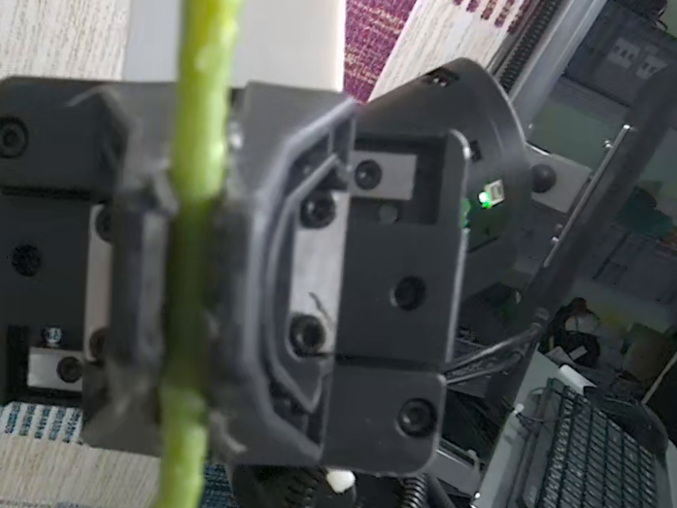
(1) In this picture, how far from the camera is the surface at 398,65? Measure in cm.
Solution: 57.6
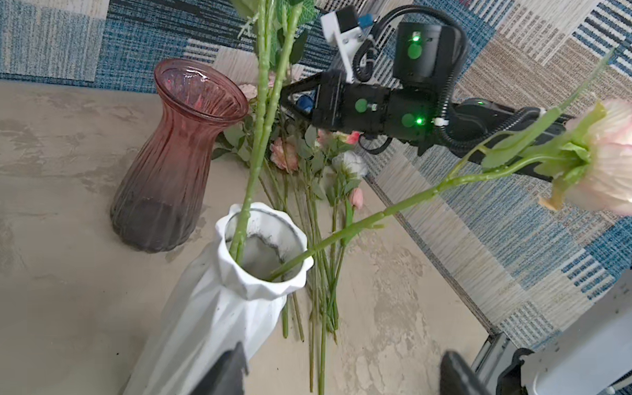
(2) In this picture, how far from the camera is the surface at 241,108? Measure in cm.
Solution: 39.6
